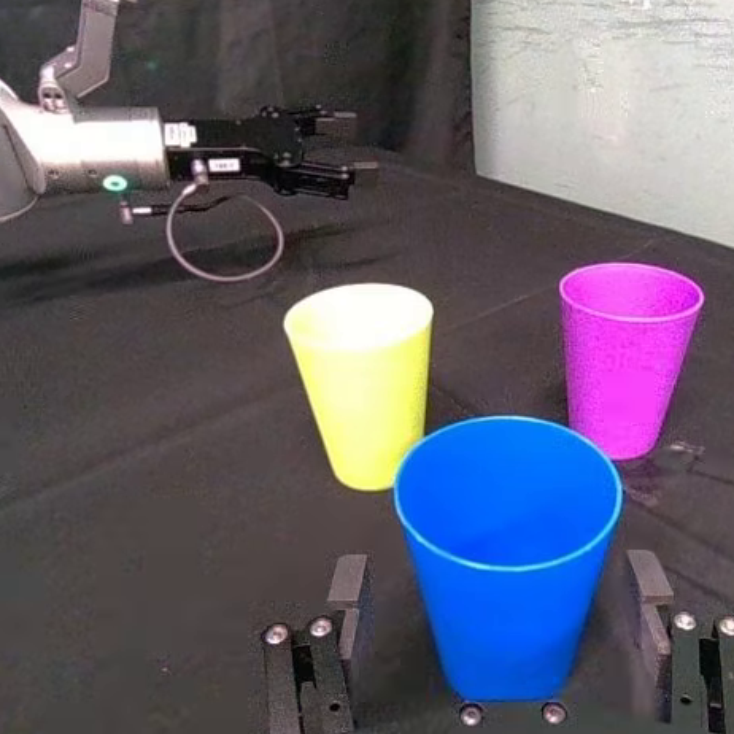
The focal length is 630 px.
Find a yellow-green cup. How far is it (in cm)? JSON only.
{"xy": [359, 380], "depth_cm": 25.1}
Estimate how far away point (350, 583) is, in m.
0.164
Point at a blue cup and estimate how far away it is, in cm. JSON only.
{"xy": [510, 547], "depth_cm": 22.6}
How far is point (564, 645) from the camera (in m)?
0.186
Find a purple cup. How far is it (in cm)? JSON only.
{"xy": [626, 356], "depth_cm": 27.1}
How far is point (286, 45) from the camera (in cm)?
84.6
